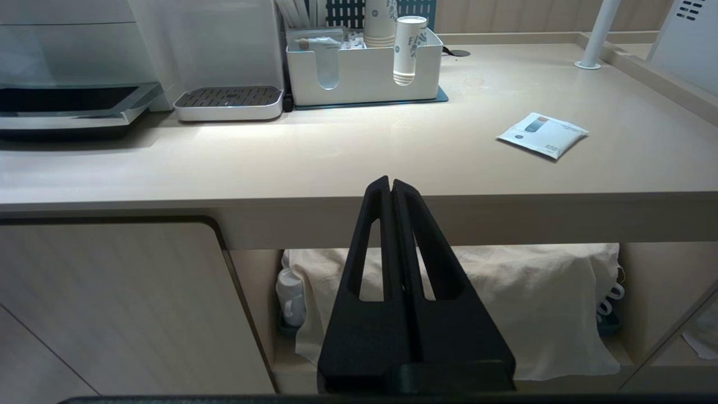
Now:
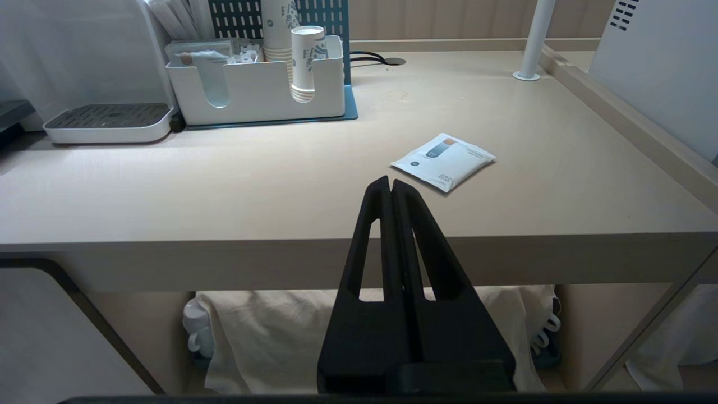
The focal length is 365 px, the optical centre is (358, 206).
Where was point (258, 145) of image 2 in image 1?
[368, 122]
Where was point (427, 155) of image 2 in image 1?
[526, 130]
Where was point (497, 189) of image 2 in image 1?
[598, 157]
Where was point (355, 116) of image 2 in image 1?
[446, 99]
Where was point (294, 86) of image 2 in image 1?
[395, 71]
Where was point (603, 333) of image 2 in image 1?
[672, 295]
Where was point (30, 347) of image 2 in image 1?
[168, 302]
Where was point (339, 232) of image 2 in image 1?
[474, 189]
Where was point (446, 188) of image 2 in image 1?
[555, 156]
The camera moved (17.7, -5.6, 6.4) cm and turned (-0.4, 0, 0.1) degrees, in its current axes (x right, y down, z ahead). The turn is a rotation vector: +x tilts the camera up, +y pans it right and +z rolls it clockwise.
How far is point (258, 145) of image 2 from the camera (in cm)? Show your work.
In image 1: (368, 122)
Lens distortion: small
With the camera's turn undone = (368, 122) rotated by (0.4, 0, -0.1) degrees = (368, 119)
Parallax in x = 368 - 258 = 110 px
Pixels from centre = 368 - 358 = 10 px
Depth = (focal length * move right - pixels from centre * move ahead) / parallax = (365 * 17.7 - 10 * 6.4) / 110 = (6460.5 - 64) / 110 = 6396.5 / 110 = 58.1 cm
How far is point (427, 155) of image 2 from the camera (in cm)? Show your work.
In image 1: (526, 130)
Lens distortion: small
With the camera's turn undone = (526, 130) rotated by (0.4, 0, -0.1) degrees = (526, 127)
Parallax in x = 526 - 427 = 99 px
Pixels from centre = 526 - 358 = 168 px
Depth = (focal length * move right - pixels from centre * move ahead) / parallax = (365 * 17.7 - 168 * 6.4) / 99 = (6460.5 - 1075.2) / 99 = 5385.3 / 99 = 54.4 cm
